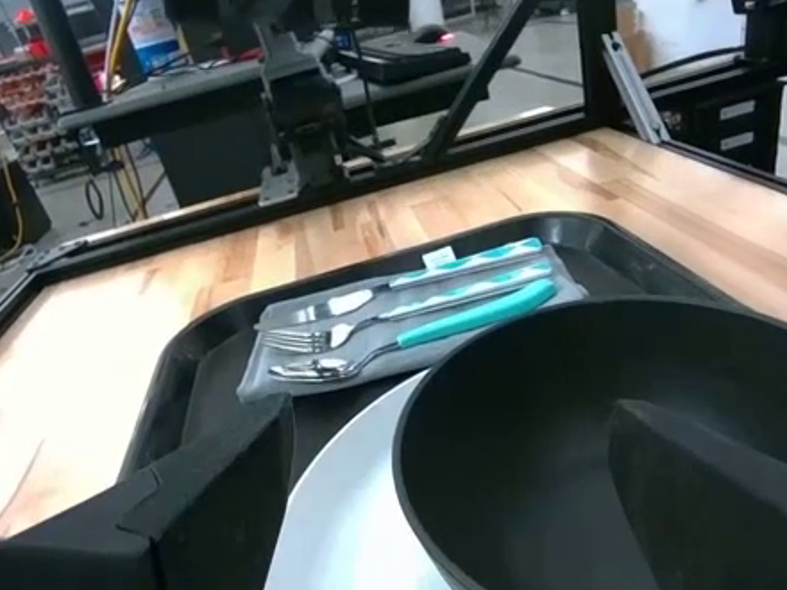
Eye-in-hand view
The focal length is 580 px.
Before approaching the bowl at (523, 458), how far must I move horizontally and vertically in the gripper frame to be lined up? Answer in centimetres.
It's 4.2 centimetres right and 8.4 centimetres down.
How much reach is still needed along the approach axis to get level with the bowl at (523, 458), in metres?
Around 0.113 metres forward.
